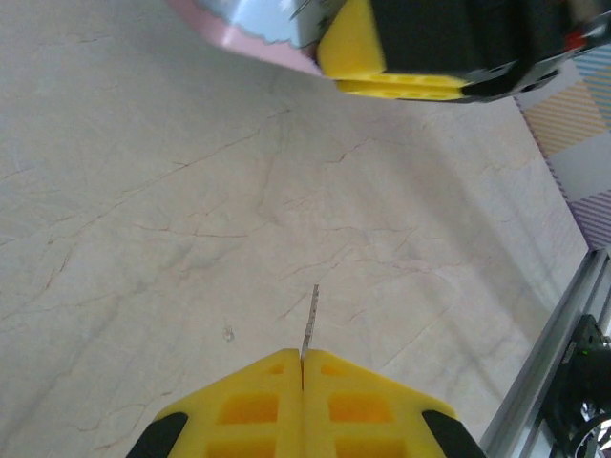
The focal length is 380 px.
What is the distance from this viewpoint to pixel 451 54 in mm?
133

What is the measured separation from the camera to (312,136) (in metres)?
0.27

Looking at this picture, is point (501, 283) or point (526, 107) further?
point (526, 107)

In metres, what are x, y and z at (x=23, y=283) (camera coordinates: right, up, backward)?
(-0.109, -0.021, -0.146)

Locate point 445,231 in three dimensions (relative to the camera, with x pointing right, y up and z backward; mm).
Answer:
(132, -1, -339)

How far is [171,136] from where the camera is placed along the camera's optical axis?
20.5 centimetres

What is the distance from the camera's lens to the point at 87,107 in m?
0.18

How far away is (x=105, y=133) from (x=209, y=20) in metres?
0.09

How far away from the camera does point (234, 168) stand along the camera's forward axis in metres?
0.22

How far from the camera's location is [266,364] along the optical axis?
8.2 cm

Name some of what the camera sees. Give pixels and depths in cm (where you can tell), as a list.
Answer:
- table (144, 211): 18.3 cm
- key (310, 320)

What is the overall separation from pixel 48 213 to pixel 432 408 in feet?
0.54

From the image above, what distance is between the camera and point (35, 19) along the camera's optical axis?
7.13 inches

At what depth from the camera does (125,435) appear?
0.491 ft

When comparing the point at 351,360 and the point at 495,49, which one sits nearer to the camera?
the point at 495,49

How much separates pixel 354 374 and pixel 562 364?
420mm

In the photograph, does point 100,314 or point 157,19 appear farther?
point 157,19
